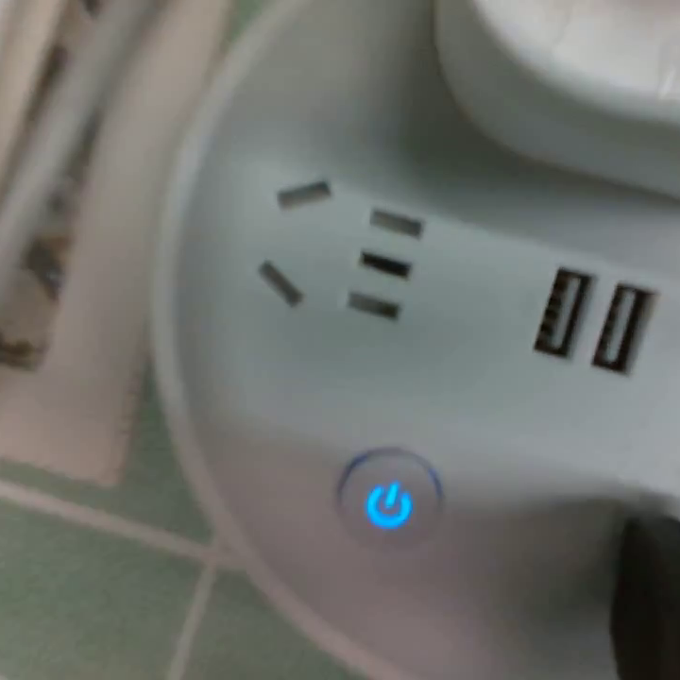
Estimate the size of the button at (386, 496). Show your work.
Actual size ≈ 1.6 cm
Edge pixels: (338, 496), (442, 496)
Apparent size = 442 - 338 = 104 px
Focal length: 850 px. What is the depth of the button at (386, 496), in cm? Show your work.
Depth = focal length · actual size / apparent size = 850 · 1.6 / 104 = 13.1 cm
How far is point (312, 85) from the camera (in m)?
0.124
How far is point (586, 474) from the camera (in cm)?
12.9
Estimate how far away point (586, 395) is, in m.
0.127
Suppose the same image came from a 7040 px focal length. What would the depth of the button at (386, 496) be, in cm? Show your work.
Depth = focal length · actual size / apparent size = 7040 · 1.6 / 104 = 108.3 cm
